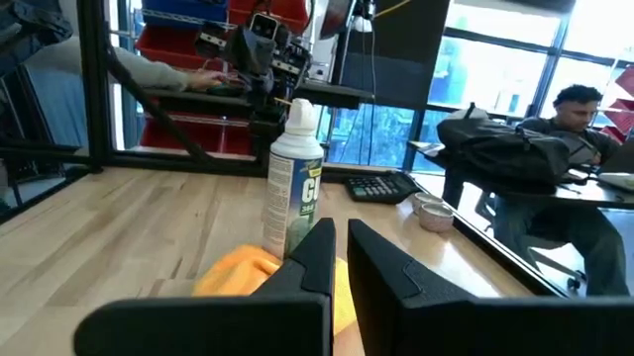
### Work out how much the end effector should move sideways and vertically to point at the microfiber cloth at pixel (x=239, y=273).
Left 3.7 in / down 6.3 in.

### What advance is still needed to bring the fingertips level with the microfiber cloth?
7.4 in.

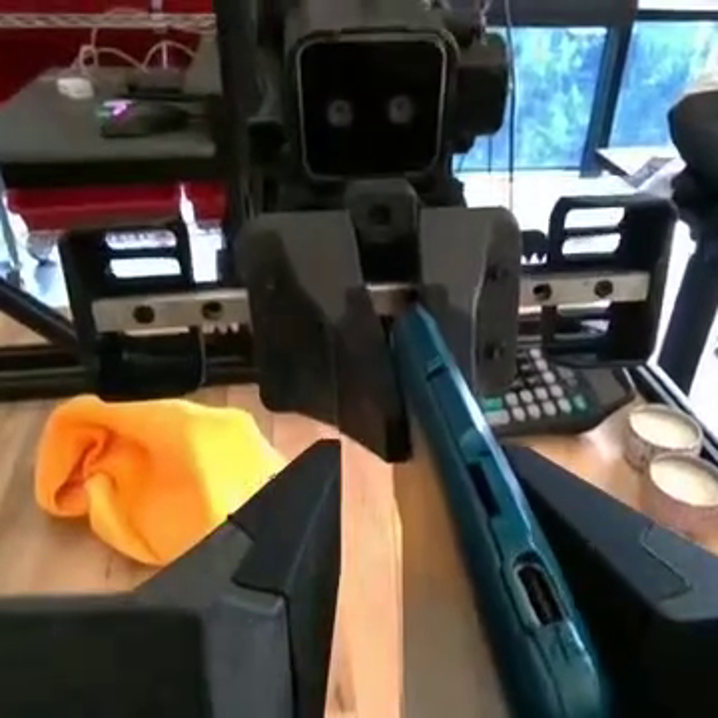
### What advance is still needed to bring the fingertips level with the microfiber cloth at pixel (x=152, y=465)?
12.5 in.

